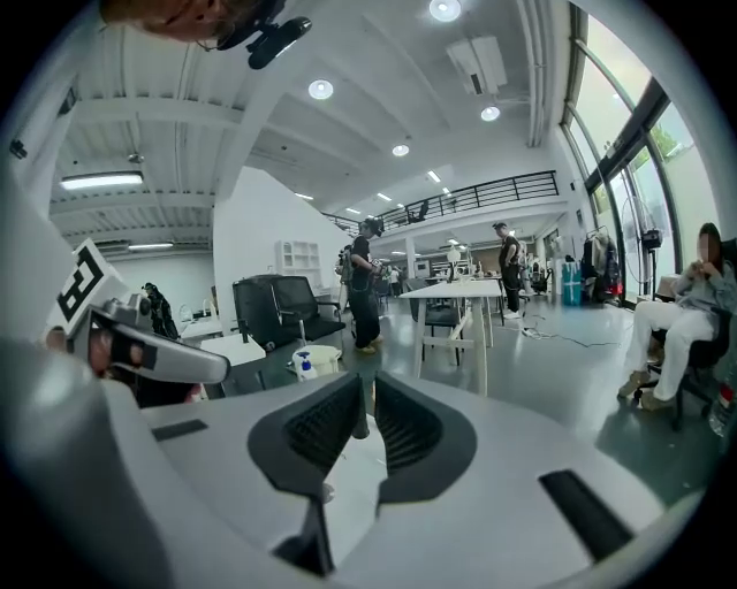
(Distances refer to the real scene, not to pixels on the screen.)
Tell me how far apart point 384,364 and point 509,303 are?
2343 mm

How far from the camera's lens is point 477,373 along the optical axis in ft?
4.059

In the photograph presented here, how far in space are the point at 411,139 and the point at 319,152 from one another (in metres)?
3.366

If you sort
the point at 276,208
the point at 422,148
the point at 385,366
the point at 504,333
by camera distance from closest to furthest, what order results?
1. the point at 385,366
2. the point at 504,333
3. the point at 276,208
4. the point at 422,148

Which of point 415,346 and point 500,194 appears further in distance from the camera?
point 500,194

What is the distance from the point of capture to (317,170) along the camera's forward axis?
20.859ft

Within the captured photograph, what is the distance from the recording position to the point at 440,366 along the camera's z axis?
147.3 centimetres

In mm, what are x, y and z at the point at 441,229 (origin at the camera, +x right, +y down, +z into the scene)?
(2476, -1997, 5359)

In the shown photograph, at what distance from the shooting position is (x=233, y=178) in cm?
167.9

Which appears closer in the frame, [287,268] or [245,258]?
[245,258]

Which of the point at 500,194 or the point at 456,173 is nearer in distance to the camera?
the point at 500,194

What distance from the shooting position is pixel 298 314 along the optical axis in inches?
54.11

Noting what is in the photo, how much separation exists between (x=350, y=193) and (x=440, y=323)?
824.8 cm

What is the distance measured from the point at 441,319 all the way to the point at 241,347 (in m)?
1.683

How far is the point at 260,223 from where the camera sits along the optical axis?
299.7cm

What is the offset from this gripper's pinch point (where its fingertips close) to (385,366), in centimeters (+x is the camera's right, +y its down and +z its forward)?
(18.6, 71.2, 152.7)

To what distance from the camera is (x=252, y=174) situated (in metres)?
2.867

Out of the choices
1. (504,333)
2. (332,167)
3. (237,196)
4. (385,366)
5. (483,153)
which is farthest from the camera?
(332,167)

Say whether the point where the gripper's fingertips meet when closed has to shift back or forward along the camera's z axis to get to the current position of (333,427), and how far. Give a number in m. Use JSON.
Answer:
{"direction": "back", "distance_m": 0.035}

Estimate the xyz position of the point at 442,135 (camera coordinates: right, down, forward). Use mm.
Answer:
(2471, -5051, 4302)

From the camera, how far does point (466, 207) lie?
16.851 feet

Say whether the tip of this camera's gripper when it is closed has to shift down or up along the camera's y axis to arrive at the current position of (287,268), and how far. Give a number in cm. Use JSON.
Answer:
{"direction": "up", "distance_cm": 50.7}

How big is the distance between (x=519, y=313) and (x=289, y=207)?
5.127 m

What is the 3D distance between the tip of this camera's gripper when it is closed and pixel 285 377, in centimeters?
178.0

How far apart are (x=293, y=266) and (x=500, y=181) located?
6.307 metres

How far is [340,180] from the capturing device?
22.916 ft

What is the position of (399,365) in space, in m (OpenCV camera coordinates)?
(0.314, 0.751, 1.621)
